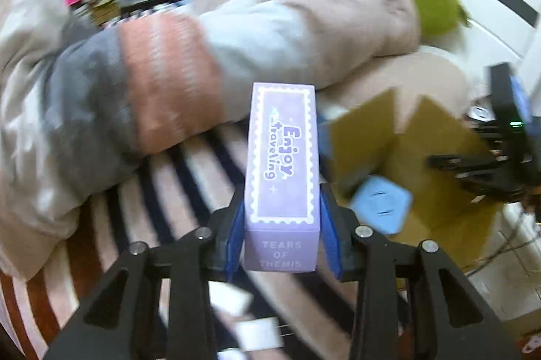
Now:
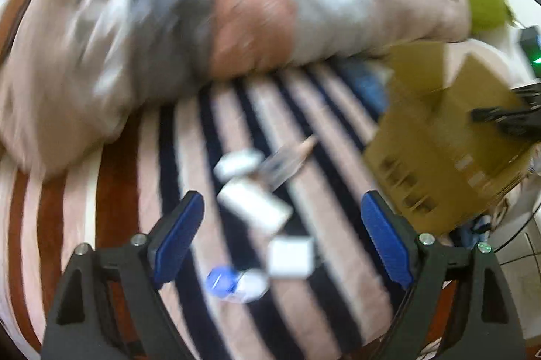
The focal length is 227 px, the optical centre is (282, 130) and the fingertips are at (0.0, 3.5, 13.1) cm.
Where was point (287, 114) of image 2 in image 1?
[229, 185]
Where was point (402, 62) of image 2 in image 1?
[345, 129]
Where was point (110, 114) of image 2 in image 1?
[60, 218]
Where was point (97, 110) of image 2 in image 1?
[48, 222]
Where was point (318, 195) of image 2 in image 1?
[273, 274]
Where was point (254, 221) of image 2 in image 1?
[218, 310]
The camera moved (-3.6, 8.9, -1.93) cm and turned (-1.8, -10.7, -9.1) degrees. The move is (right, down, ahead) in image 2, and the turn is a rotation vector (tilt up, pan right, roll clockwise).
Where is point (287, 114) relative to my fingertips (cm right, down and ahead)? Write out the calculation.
Match in image 1: (229, 185)
Lens distortion: small
Corrected for the turn = (229, 185) rotated by (1.8, 10.7, 9.1) degrees = (265, 171)
Shift in y = 171 - 114 = 57 px
Pixels from centre = 171 - 130 = 41 px
Depth = (focal length · move down - pixels from centre · move ahead) / shift = (227 · 8.9 - 41 · (-1.93)) / 57 = (2020.3 - (-79.13)) / 57 = 2099.43 / 57 = 36.8 cm
Right of the camera = (x - centre x) · depth / focal length = (287 - 282) · 36.8 / 227 = 0.8 cm
Down from the camera = (y - centre y) · depth / focal length = (114 - 130) · 36.8 / 227 = -2.6 cm
Offset = (right, down, depth) - fingertips = (0.8, -2.6, 36.8) - (0.0, 3.5, 13.1) = (0.8, -6.1, 23.7) cm
If I closed now, would that point be between the fingertips? no
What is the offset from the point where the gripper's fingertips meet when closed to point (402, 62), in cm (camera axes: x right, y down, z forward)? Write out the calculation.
Match in image 1: (345, 129)
Lens distortion: too large to triangulate
Depth by eye ≈ 22.2 cm
Right of the camera ≈ 13.5 cm
Down from the camera ≈ -7.7 cm
Offset = (right, down, depth) - fingertips = (13.5, -7.7, 22.2) - (0.0, 3.5, 13.1) = (13.5, -11.2, 9.1) cm
If I closed now, would that point be between the fingertips? no
